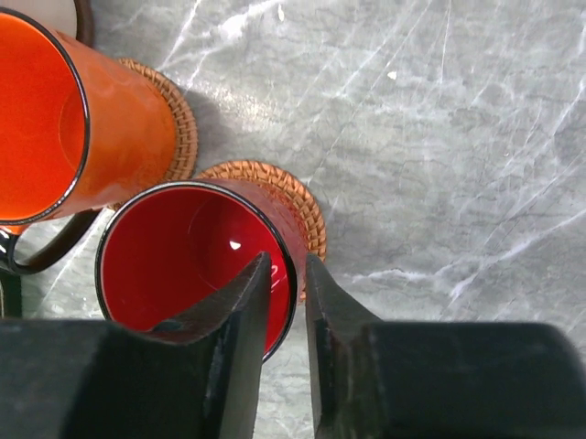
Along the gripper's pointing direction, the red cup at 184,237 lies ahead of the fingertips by 47 mm.
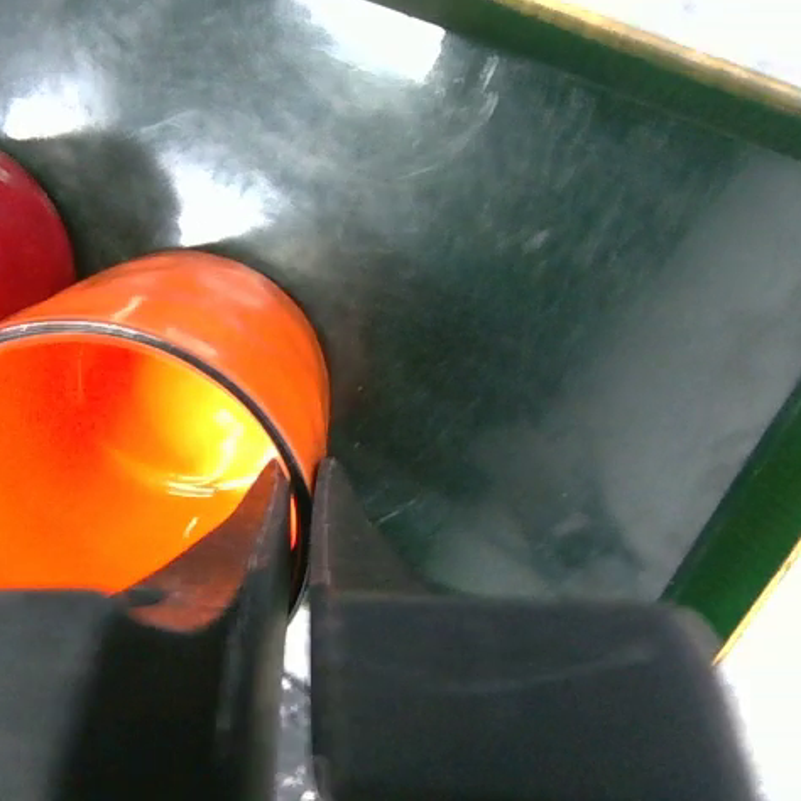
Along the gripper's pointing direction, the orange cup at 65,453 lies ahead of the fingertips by 24 mm.
